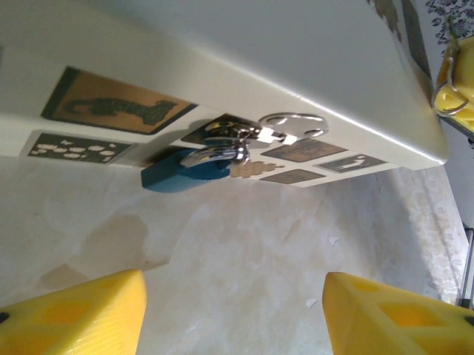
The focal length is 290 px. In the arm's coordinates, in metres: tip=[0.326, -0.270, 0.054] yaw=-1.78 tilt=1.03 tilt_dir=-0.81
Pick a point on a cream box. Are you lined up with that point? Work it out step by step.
Cream box: at (296, 52)
Where the gripper would land, going straight down: (169, 284)
Error right in the picture ≈ -0.025 m (as if seen from straight overhead; perspective puts the point's pixel right of the landing spot)
Error up in the picture ≈ 0.048 m
Picture right, in the arm's axes = (cos(yaw), sin(yaw)) = (cos(-1.78), sin(-1.78)) = (-0.208, -0.978)
Picture up, in the arm's axes = (-sin(yaw), cos(yaw)) = (0.978, -0.208)
Move = error right × picture right + error up × picture up = -0.025 × (-0.208, -0.978) + 0.048 × (0.978, -0.208) = (0.052, 0.014) m
New position = tip + move = (0.326, -0.270) + (0.052, 0.014) = (0.378, -0.256) m
Length of the move = √(0.052² + 0.014²) = 0.054 m
Lined up (within 0.02 m)? 0.054 ≥ 0.02, so no
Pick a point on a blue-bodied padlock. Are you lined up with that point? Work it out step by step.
Blue-bodied padlock: at (176, 177)
Where the gripper would land, going straight down: (169, 284)
Error right in the picture ≈ -0.017 m (as if seen from straight overhead; perspective puts the point's pixel right of the landing spot)
Error up in the picture ≈ 0.036 m
Picture right, in the arm's axes = (cos(yaw), sin(yaw)) = (cos(-1.78), sin(-1.78)) = (-0.208, -0.978)
Picture up, in the arm's axes = (-sin(yaw), cos(yaw)) = (0.978, -0.208)
Move = error right × picture right + error up × picture up = -0.017 × (-0.208, -0.978) + 0.036 × (0.978, -0.208) = (0.039, 0.009) m
New position = tip + move = (0.326, -0.270) + (0.039, 0.009) = (0.365, -0.261) m
Length of the move = √(0.039² + 0.009²) = 0.040 m
Lined up (within 0.02 m)? 0.040 ≥ 0.02, so no
